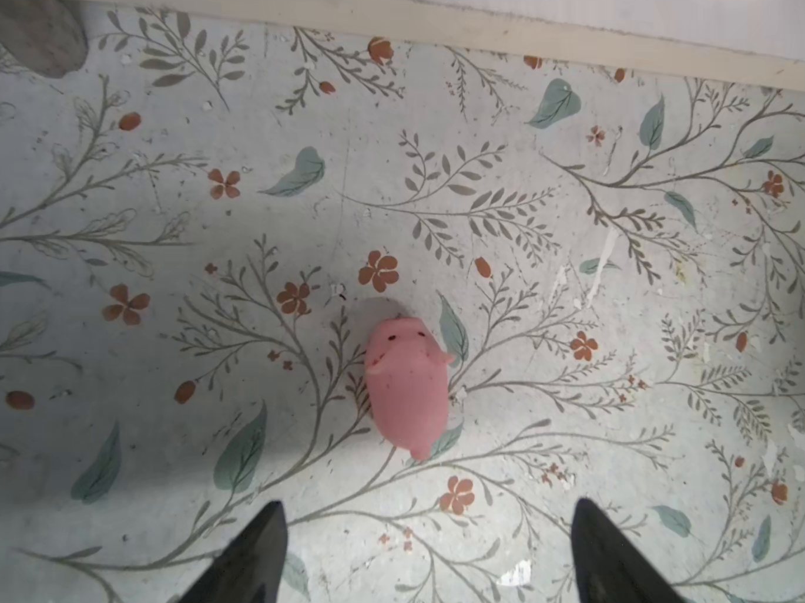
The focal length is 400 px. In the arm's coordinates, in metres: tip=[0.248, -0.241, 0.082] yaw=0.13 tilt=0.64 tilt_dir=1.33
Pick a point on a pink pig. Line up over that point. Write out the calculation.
Pink pig: pixel (408, 390)
Where the gripper would land: (378, 451)
Gap right in the image: about 0.006 m
Gap up in the image: about 0.025 m
Image right, in the arm's axes = (cos(yaw), sin(yaw)) = (cos(0.13), sin(0.13)) = (0.992, 0.130)
Image up, in the arm's axes = (-sin(yaw), cos(yaw)) = (-0.130, 0.992)
Move = gap right * image right + gap up * image up = 0.006 * (0.992, 0.130) + 0.025 * (-0.130, 0.992) = (0.003, 0.026) m
New position = tip + move = (0.248, -0.241) + (0.003, 0.026) = (0.251, -0.215) m
Distance to move = sqrt(0.003^2 + 0.026^2) = 0.026 m
Already lined up (within 0.02 m)? 0.026 >= 0.02, so no
